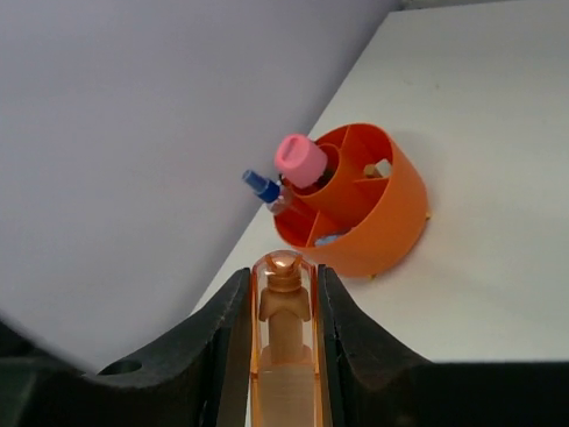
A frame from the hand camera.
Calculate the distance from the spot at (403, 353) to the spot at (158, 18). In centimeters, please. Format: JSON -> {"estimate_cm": 57.2}
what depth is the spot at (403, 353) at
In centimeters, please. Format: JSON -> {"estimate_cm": 8.1}
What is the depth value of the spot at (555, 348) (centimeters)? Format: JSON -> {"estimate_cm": 33.5}
